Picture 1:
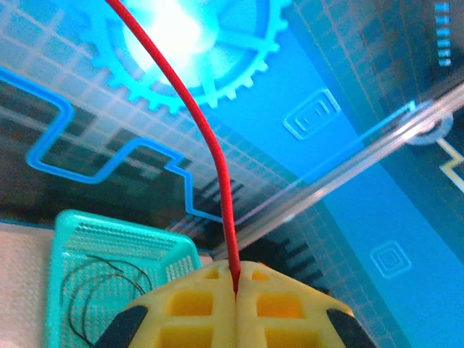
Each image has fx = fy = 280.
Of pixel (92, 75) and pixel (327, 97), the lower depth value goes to pixel (92, 75).
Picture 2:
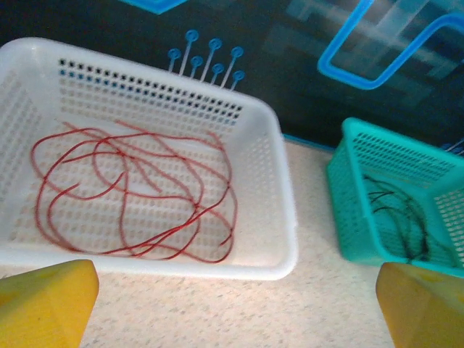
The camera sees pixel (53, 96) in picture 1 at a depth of 15 inches.
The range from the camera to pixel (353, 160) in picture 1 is 31 inches.
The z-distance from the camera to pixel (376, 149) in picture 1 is 30 inches.
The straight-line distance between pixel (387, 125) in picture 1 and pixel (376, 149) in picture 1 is 3 inches.
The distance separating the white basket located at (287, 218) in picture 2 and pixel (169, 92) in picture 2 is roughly 9 inches.
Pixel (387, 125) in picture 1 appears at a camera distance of 29 inches.
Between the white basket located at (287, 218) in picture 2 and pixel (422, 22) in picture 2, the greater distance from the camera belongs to pixel (422, 22) in picture 2.
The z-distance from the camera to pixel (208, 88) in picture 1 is 19 inches.
